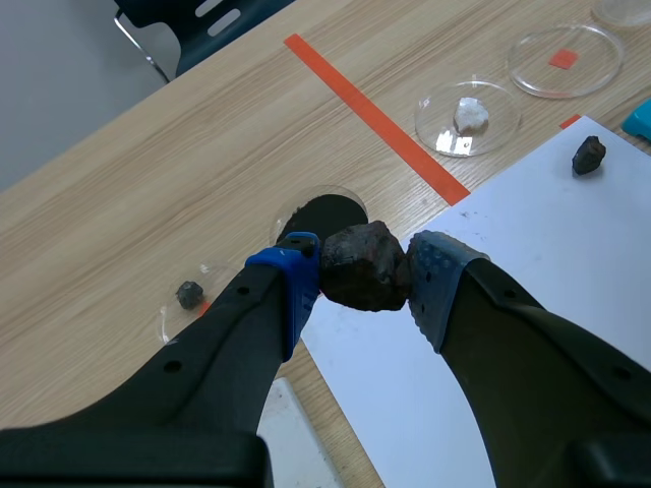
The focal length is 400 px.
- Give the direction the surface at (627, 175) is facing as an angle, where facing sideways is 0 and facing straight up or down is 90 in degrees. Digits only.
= 90
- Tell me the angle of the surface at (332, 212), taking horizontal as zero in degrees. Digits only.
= 1
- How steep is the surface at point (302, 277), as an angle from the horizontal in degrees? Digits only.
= 87
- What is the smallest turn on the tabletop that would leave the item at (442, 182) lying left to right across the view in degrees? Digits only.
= 60
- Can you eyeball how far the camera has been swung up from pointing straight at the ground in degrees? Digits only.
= 33
